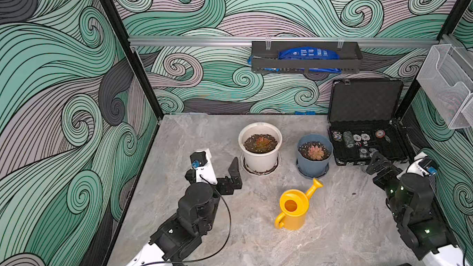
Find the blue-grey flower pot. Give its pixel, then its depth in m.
(315, 169), 0.968 m
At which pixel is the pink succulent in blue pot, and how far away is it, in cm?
(315, 152), 95.8 cm
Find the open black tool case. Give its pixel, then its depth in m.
(362, 112), 1.123 m
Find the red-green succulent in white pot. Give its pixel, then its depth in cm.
(257, 143), 97.9 cm
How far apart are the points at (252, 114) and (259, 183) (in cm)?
40.5
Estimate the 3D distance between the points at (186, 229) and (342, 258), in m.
0.53
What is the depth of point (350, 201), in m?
0.94
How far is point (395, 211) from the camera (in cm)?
58.7
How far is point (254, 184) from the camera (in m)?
0.99
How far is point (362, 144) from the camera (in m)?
1.10
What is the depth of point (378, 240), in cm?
85.9
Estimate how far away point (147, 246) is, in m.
0.51
